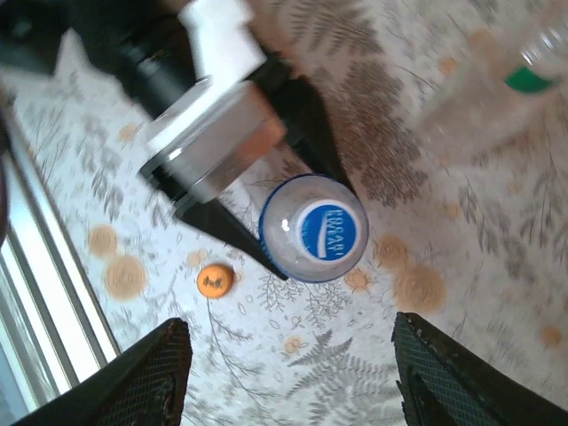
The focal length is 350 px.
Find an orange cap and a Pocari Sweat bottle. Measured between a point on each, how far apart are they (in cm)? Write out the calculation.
Orange cap: pixel (216, 277), depth ≈ 30.1 cm
Pocari Sweat bottle: pixel (312, 224), depth ≈ 15.6 cm
Difference in the image plane ≈ 8.8 cm
Depth difference = 30.1 − 15.6 = 14.5 cm
Total distance = √(difference in the image plane² + depth difference²) = √(8.8² + 14.5²) = 17.0 cm
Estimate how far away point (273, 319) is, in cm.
30.7
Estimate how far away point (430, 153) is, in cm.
31.9
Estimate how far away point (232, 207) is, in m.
0.319
